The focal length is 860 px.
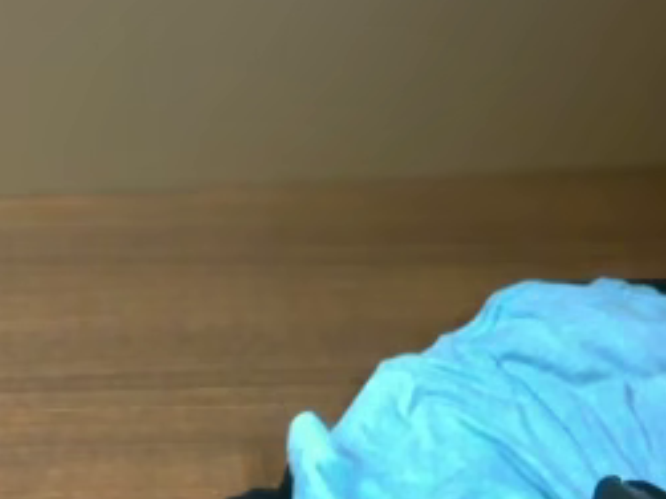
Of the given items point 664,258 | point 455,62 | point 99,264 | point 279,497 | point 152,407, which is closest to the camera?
point 279,497

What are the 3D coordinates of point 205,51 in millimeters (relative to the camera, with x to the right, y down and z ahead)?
(-88, -136, 579)

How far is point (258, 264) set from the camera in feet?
1.751

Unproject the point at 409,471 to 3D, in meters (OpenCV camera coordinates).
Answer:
(0.030, 0.092, 0.375)

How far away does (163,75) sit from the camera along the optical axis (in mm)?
581

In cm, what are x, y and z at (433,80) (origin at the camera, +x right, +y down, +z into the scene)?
(6.9, -12.1, 62.9)

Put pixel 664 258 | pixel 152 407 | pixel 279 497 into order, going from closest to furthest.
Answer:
pixel 279 497, pixel 152 407, pixel 664 258

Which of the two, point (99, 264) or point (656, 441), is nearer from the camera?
point (656, 441)

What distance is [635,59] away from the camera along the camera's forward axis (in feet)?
2.158

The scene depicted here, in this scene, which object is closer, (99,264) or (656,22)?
(99,264)

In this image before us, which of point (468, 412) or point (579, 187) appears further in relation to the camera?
point (579, 187)

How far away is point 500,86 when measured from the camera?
0.644 m

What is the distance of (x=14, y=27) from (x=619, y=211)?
431mm

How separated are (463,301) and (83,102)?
285 mm

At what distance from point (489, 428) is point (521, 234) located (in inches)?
8.61

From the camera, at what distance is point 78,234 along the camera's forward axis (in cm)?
55.3

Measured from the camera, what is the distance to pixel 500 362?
17.31 inches

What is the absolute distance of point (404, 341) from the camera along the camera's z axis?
0.472 metres

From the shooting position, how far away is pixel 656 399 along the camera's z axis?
43.2 centimetres

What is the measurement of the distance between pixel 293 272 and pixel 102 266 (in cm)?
11.7

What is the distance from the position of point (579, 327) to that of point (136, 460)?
23.1 cm

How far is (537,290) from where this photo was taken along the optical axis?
483 mm

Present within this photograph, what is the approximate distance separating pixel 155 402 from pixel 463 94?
0.346 meters
